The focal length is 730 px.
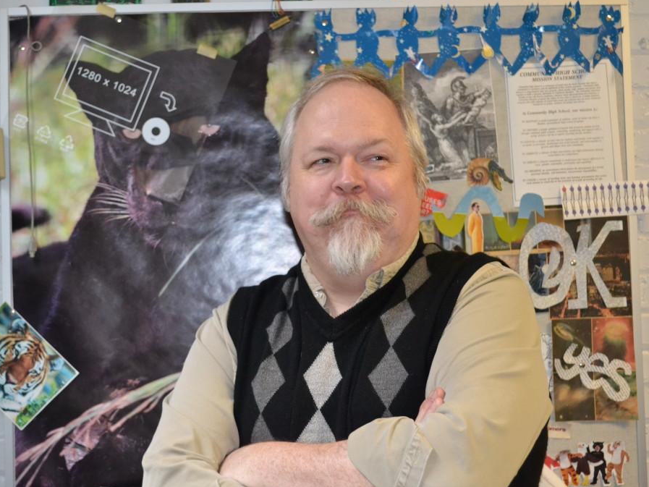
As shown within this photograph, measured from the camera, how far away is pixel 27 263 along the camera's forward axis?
6.55 feet

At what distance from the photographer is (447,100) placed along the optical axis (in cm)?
207

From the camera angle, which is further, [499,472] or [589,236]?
[589,236]

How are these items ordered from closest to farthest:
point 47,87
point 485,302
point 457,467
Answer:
point 457,467
point 485,302
point 47,87

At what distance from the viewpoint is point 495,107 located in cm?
208

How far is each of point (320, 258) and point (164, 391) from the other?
0.72 m

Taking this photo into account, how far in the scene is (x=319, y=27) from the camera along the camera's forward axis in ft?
6.73

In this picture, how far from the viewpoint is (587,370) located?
2043mm

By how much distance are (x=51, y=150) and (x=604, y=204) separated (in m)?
1.55

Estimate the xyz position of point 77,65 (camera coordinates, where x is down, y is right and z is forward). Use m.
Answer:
(-0.50, -0.69, 2.03)

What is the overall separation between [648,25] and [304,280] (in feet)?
4.38

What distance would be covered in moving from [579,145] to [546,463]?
35.2 inches

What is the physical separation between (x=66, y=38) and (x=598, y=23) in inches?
59.3

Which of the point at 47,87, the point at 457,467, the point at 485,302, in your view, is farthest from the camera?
the point at 47,87

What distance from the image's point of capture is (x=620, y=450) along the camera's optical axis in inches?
80.4

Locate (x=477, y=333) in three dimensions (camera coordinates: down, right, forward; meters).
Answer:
(0.16, 0.27, 1.32)

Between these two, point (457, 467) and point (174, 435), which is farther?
point (174, 435)

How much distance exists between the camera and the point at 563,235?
206 centimetres

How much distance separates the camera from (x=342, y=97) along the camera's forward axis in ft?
5.19

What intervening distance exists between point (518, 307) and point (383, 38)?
3.27ft

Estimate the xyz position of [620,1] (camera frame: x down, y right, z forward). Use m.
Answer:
(-0.69, 0.85, 2.11)

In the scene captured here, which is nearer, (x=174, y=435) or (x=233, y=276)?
(x=174, y=435)

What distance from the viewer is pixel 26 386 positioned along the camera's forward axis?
1987 mm
